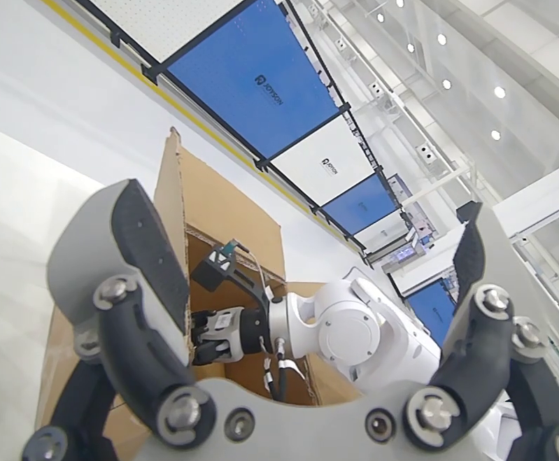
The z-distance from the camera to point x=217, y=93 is 271 centimetres.
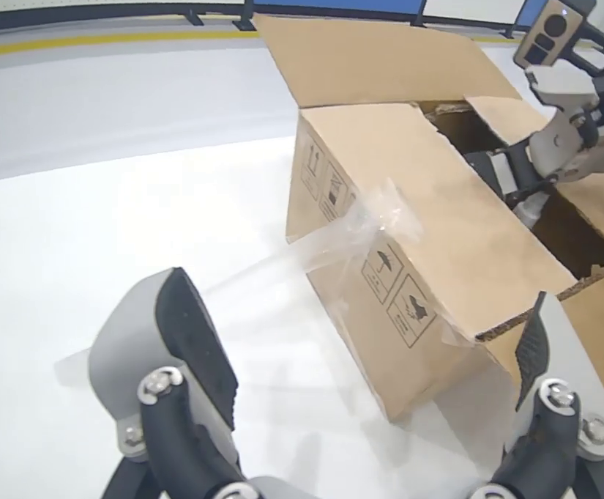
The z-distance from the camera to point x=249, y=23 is 234 centimetres.
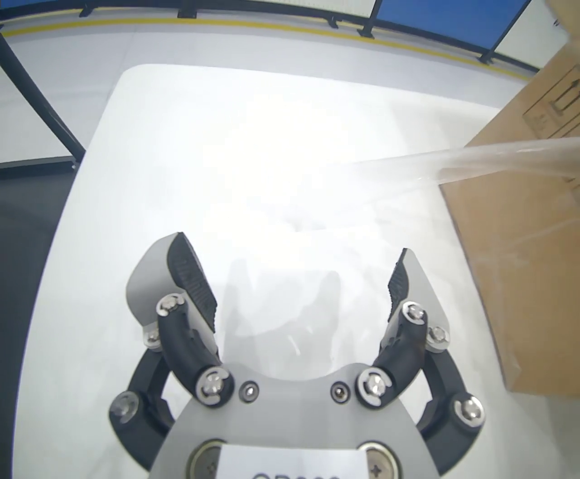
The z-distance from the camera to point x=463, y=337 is 19 centimetres.
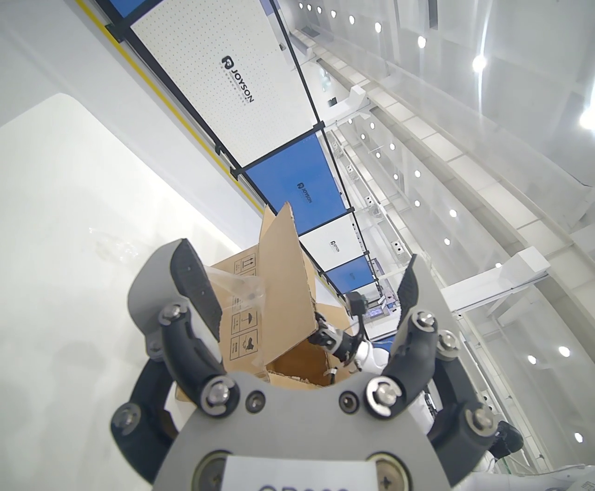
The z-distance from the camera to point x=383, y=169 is 991 centimetres.
